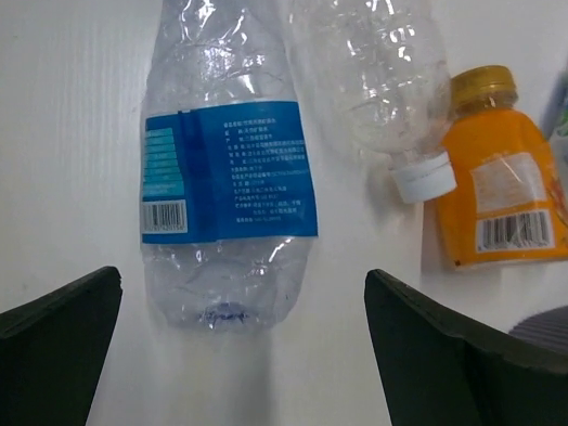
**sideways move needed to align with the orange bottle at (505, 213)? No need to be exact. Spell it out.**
Fourteen centimetres right

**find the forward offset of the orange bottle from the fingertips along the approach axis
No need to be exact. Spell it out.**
Seven centimetres

